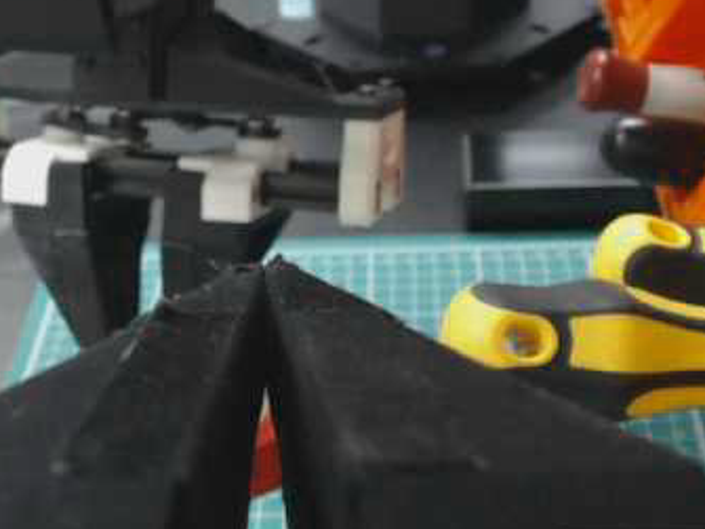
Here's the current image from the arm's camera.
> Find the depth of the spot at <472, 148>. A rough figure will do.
24 in
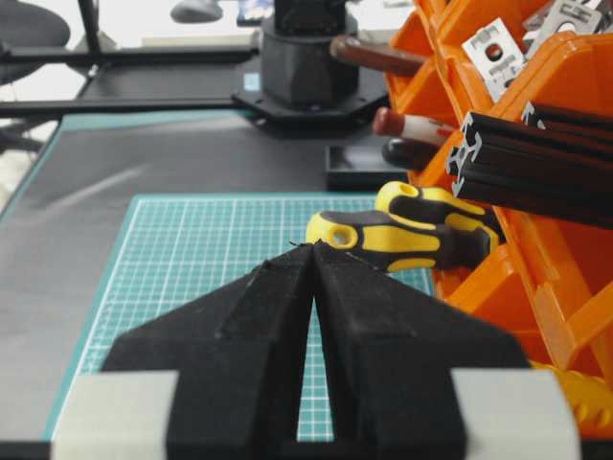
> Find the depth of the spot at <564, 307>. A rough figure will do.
7 in
